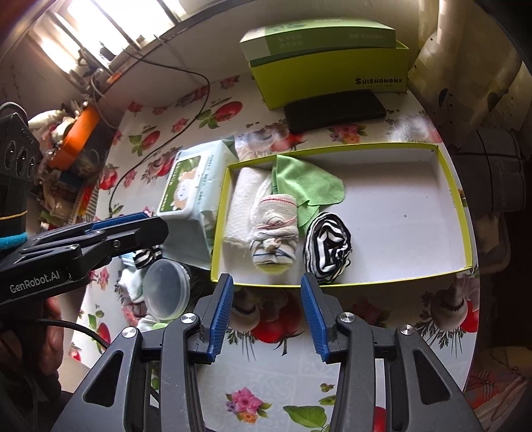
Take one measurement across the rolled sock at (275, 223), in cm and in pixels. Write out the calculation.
Actual size ≈ 8.1 cm
Edges: (269, 274), (280, 194)
Size in pixels = √((280 − 269)² + (274 − 194)²) = 81 px
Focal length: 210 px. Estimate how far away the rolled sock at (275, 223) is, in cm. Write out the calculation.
Depth = focal length × actual size / size in pixels = 210 × 8.1 / 81 = 21.0 cm
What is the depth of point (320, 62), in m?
0.235
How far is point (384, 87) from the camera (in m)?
0.258
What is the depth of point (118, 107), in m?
0.466
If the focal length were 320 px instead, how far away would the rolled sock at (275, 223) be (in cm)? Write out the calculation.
Depth = focal length × actual size / size in pixels = 320 × 8.1 / 81 = 32.0 cm
